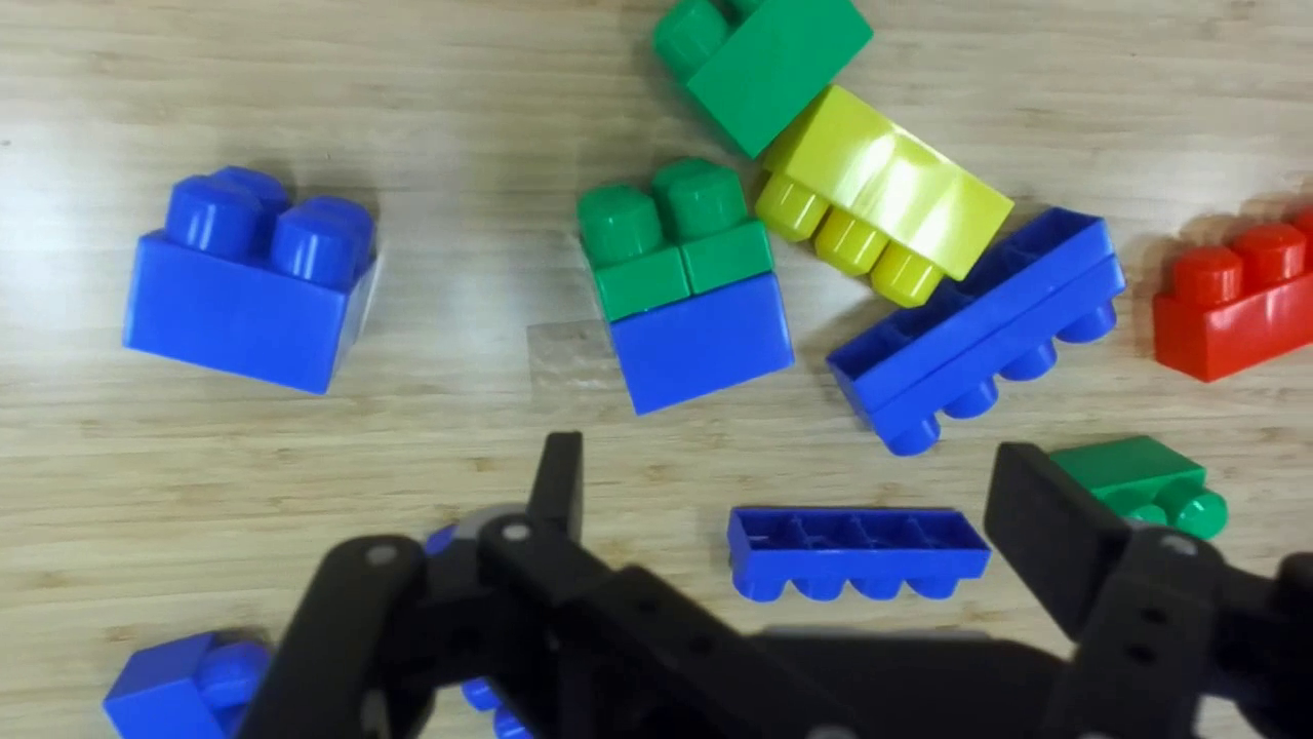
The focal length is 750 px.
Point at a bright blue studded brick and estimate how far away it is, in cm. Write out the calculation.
Location: (914, 371)
Opposite edges: (860, 415), (1112, 249)
Span in the image = sqrt((1112 - 860)^2 + (415 - 249)^2) = 302 px
True span ≈ 12.9 cm
Distance from the camera = focal length * true span / span in the image = 750 * 12.9 / 302 = 32.0 cm
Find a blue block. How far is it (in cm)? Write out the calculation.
Location: (813, 547)
Opposite edges: (730, 555), (989, 555)
Span in the image = 989 - 730 = 259 px
True span ≈ 12.9 cm
Distance from the camera = focal length * true span / span in the image = 750 * 12.9 / 259 = 37.4 cm
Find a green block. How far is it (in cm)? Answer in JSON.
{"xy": [754, 63], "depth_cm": 27.2}
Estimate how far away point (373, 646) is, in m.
0.089
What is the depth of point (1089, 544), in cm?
12.7
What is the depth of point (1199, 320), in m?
0.352
